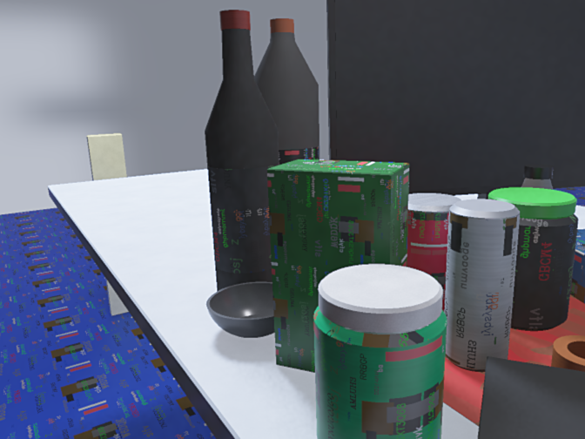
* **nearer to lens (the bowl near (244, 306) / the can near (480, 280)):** the can
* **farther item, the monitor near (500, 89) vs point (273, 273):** the monitor near (500, 89)
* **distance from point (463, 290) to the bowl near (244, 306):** 9 inches
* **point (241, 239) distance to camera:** 20 inches
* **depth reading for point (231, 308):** 20 inches
